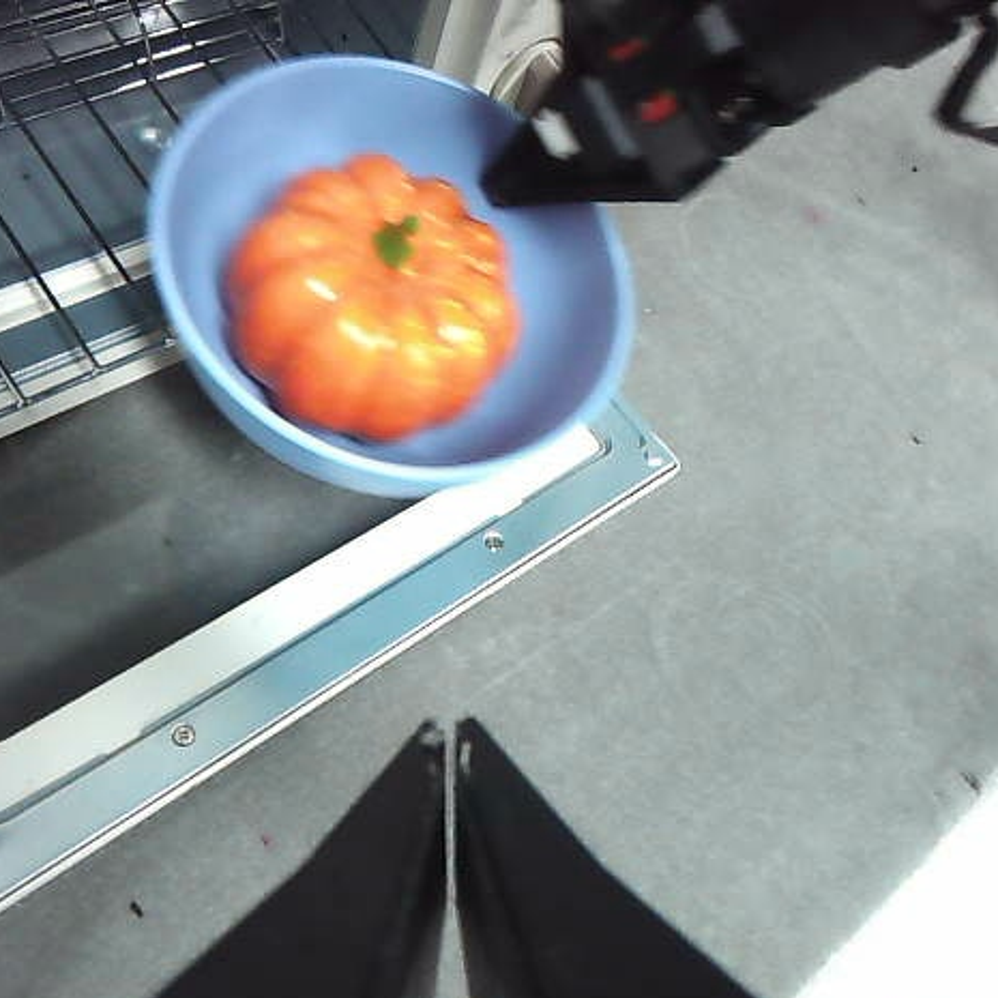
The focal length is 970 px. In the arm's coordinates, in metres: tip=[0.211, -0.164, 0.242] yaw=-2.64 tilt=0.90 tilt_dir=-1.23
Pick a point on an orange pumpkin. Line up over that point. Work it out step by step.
Orange pumpkin: at (370, 290)
Where the gripper would land: (317, 951)
Error right in the picture ~ -0.006 m (measured parallel to the ground, though from here the point appears right of the landing spot)
Error up in the picture ~ 0.164 m
Picture right, in the arm's axes = (cos(yaw), sin(yaw)) = (cos(-2.64), sin(-2.64)) = (-0.877, -0.481)
Picture up, in the arm's axes = (-sin(yaw), cos(yaw)) = (0.481, -0.877)
Move = error right * picture right + error up * picture up = -0.006 * (-0.877, -0.481) + 0.164 * (0.481, -0.877) = (0.084, -0.141) m
Goal = tip + move = (0.211, -0.164) + (0.084, -0.141) = (0.295, -0.305) m
Distance to move = sqrt(0.084**2 + (-0.141)**2) = 0.164 m
Lined up to begin with (within 0.02 m)? 0.164 >= 0.02, so no
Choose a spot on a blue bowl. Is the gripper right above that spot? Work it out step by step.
Blue bowl: at (262, 153)
Where the gripper would land: (317, 951)
Error right in the picture ~ -0.041 m
Error up in the picture ~ 0.218 m
Picture right, in the arm's axes = (cos(yaw), sin(yaw)) = (cos(-2.64), sin(-2.64)) = (-0.877, -0.481)
Picture up, in the arm's axes = (-sin(yaw), cos(yaw)) = (0.481, -0.877)
Move = error right * picture right + error up * picture up = -0.041 * (-0.877, -0.481) + 0.218 * (0.481, -0.877) = (0.141, -0.171) m
Goal = tip + move = (0.211, -0.164) + (0.141, -0.171) = (0.352, -0.335) m
Distance to move = sqrt(0.141**2 + (-0.171)**2) = 0.222 m
Lined up (within 0.02 m)? 0.222 >= 0.02, so no
